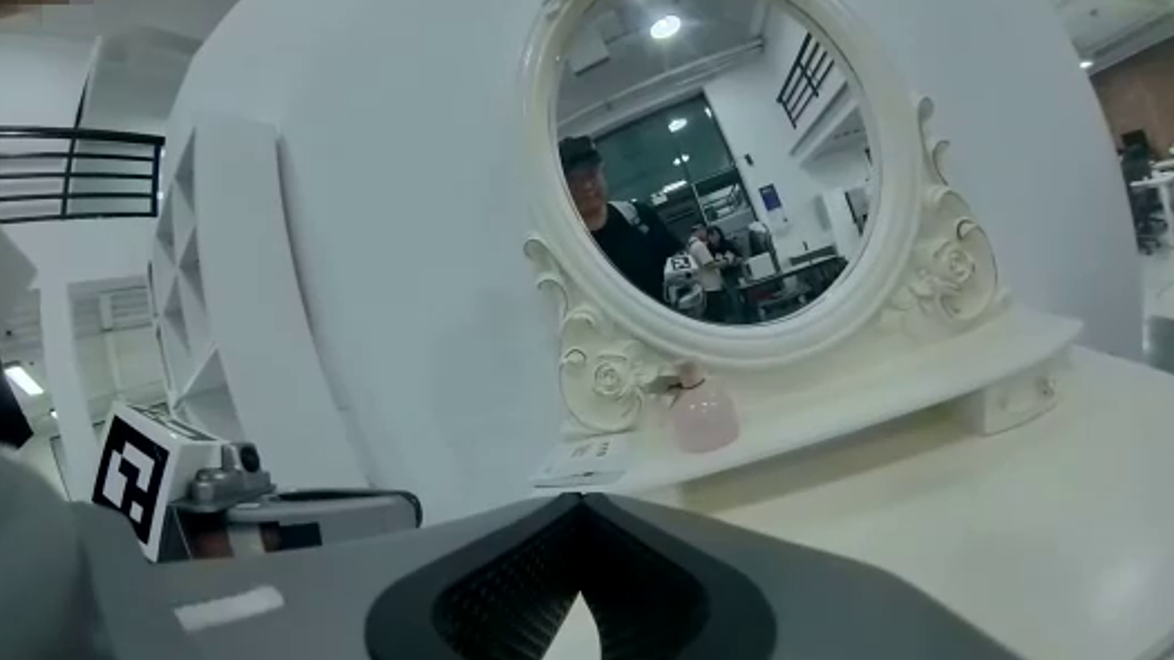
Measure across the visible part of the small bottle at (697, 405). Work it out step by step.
Actual span: about 6.8 cm
Edge pixels: (672, 410), (729, 400)
Apparent span = sqrt((729 - 672)^2 + (410 - 400)^2) = 58 px
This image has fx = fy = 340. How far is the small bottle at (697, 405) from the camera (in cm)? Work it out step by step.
Depth = focal length * actual span / apparent span = 340 * 6.8 / 58 = 39.9 cm
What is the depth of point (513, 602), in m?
0.07
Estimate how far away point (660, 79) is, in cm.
42.3
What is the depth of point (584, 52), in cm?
43.3
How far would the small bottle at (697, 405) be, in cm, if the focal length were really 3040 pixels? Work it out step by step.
Depth = focal length * actual span / apparent span = 3040 * 6.8 / 58 = 356.4 cm
